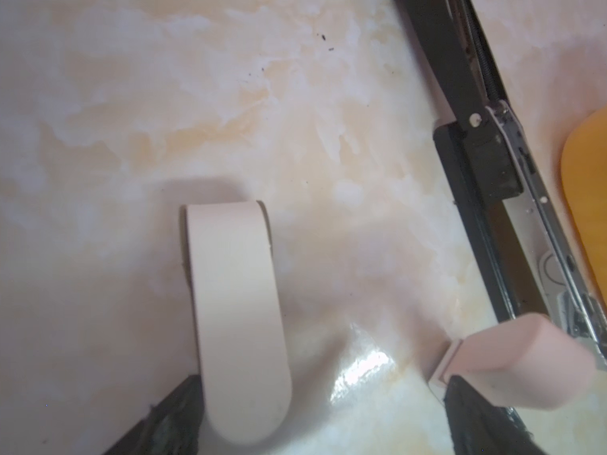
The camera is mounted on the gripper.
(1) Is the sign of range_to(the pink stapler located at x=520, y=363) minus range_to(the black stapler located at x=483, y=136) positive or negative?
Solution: negative
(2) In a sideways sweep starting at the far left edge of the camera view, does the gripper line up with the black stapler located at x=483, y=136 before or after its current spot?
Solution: after
